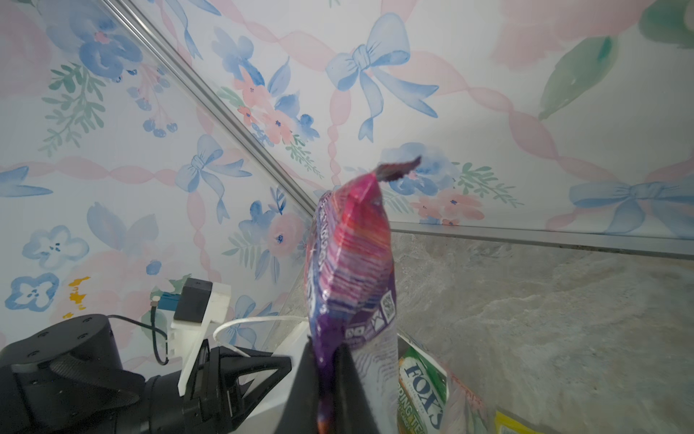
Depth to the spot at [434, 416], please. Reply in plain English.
It's 269 millimeters away.
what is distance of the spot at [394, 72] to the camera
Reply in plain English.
356 millimeters, roughly.
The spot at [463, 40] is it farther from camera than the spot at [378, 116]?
no
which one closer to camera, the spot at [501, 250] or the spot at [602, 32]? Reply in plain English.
The spot at [602, 32] is nearer.
